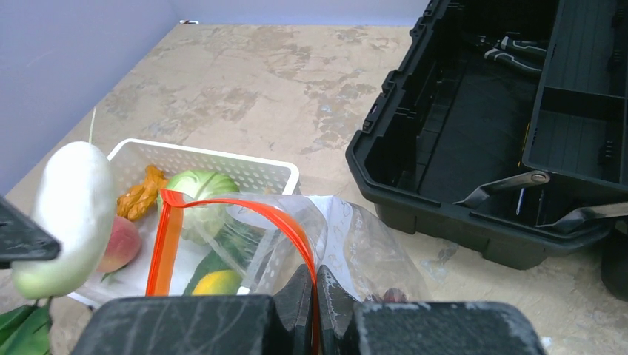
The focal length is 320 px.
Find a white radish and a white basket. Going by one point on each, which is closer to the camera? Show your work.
White radish: pixel (72, 212), depth ≈ 24.2 cm
White basket: pixel (262, 175), depth ≈ 40.8 cm
Comparison: 24.2 < 40.8
Answer: white radish
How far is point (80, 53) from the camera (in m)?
0.68
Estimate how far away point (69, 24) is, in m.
0.65
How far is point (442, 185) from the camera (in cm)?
40.0
